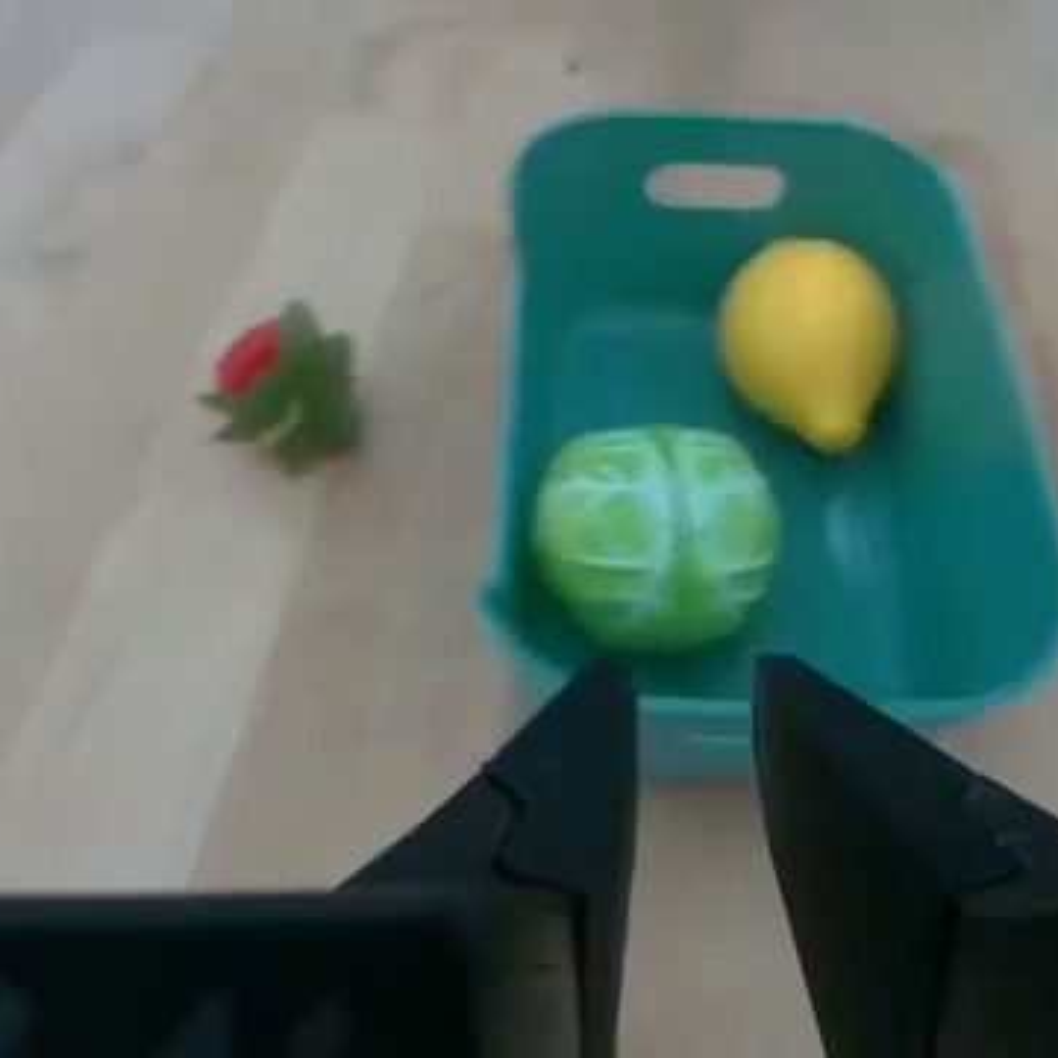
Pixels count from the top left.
Prompt: Seen through the back of a slide of this image, which side holds the yellow lemon, right or left?
Response: Left.

Prompt: If a spotlight crossed the photo starting at the right edge, would it light the teal tub located at column 918, row 601 after or before lighting the centre?
Response: Before.

Prompt: Which way should the camera turn, right or left, for the yellow lemon to still be visible after whatever is at the centre of the current view has left the frame?
Response: Right.

